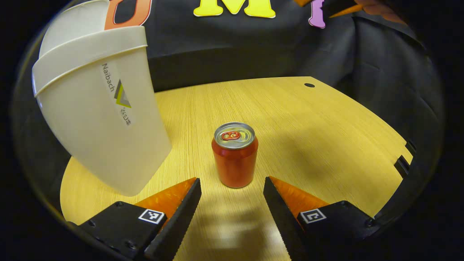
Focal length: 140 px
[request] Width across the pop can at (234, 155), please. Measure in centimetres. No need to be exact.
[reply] 5
